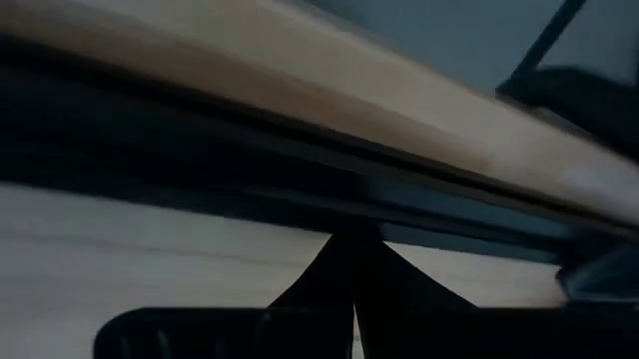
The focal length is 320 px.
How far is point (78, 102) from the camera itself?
6.9cm

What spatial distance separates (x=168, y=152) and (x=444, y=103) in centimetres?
8.1

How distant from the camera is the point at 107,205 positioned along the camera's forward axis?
0.298 ft

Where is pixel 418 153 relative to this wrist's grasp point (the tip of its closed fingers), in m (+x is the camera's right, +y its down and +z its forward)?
(0.022, -0.028, 0.000)

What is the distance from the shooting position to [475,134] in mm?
110

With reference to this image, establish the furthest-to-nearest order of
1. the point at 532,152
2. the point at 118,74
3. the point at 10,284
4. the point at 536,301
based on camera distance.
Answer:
the point at 536,301, the point at 532,152, the point at 10,284, the point at 118,74

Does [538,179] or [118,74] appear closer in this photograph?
[118,74]

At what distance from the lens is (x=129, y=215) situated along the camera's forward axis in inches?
3.72

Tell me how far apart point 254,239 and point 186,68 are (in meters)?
0.06

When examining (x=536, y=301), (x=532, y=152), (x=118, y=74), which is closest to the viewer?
(x=118, y=74)

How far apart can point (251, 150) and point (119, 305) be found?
8.1cm

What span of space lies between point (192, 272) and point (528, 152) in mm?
130

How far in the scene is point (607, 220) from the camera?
143 millimetres

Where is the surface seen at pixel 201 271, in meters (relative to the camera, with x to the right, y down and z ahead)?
(-0.043, 0.032, 0.114)

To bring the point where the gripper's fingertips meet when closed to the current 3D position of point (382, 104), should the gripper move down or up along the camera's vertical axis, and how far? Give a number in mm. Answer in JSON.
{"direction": "up", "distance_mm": 42}

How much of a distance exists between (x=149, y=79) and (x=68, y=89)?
1.7 cm

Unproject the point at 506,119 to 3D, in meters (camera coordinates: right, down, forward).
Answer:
(0.062, -0.021, 0.110)

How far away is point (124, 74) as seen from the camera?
7.8cm

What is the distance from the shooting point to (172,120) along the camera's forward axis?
77mm

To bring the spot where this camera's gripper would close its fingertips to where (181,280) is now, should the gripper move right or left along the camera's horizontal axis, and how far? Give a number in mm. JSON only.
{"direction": "left", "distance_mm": 61}

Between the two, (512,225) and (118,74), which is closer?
(118,74)

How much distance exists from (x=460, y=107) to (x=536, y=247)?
0.252 feet

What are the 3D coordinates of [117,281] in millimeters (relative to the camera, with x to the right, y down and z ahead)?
(-70, 34, 109)

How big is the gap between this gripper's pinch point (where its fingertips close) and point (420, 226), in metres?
0.02

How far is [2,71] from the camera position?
0.06 m

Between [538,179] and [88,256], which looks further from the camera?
[538,179]

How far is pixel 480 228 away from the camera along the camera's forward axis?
12.1cm
